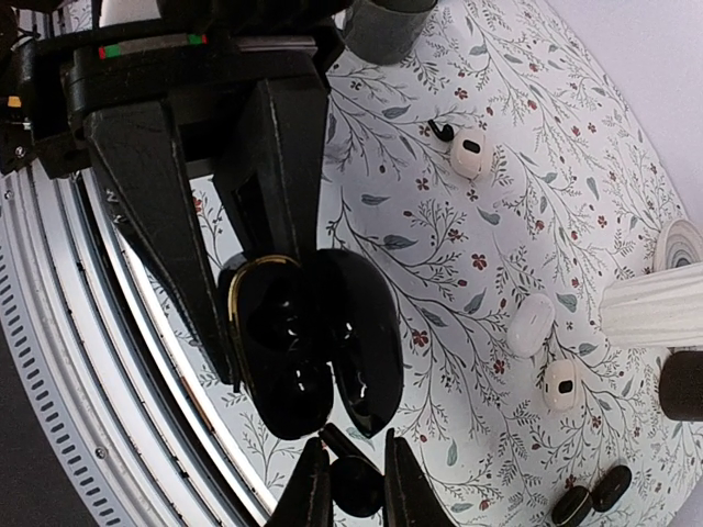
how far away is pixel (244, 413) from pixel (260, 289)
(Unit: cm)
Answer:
About 24.0 cm.
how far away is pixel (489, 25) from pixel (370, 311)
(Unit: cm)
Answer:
About 52.1 cm.
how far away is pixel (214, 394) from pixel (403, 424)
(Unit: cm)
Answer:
About 16.4 cm.
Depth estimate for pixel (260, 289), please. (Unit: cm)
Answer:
Looks like 8.7 cm.
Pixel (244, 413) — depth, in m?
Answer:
It's about 0.284 m away.
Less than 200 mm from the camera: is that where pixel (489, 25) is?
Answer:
no
